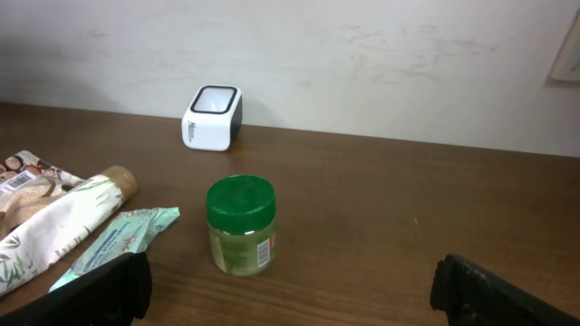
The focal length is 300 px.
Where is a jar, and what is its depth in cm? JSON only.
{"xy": [240, 200], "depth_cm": 27.4}
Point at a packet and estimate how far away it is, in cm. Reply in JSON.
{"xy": [133, 227], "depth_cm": 30.3}
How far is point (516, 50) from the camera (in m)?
0.494
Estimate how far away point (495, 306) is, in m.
0.069
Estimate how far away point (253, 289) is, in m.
0.287
